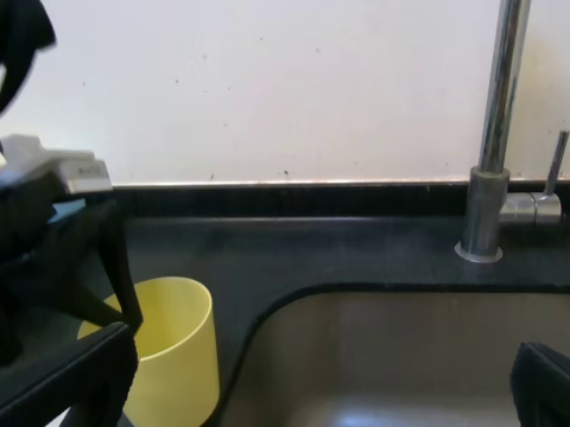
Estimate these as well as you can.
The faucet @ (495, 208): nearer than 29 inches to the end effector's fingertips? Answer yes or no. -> yes
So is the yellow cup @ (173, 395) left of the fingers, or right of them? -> left
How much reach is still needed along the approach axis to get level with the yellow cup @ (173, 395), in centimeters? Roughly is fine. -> 8
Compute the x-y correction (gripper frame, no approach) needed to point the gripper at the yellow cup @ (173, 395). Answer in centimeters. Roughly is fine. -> left: 9 and down: 12
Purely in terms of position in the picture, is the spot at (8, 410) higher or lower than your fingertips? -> lower
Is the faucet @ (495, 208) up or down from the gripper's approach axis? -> down
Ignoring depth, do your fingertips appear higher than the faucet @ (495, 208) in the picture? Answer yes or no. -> no
